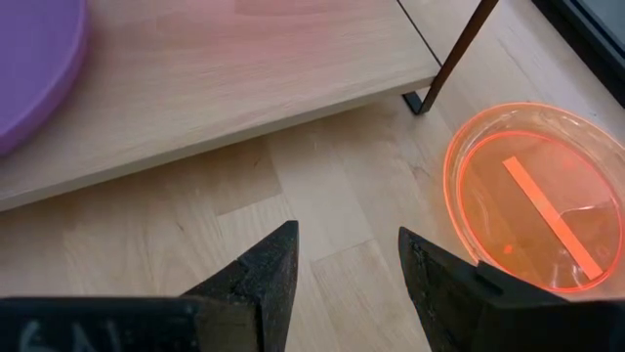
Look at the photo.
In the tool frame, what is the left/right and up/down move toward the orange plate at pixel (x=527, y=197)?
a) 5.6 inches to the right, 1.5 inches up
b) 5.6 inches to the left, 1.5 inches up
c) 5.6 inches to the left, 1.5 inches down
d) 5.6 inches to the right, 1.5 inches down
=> d
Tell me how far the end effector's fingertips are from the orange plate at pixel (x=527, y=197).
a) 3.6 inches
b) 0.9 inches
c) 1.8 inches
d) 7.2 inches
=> d
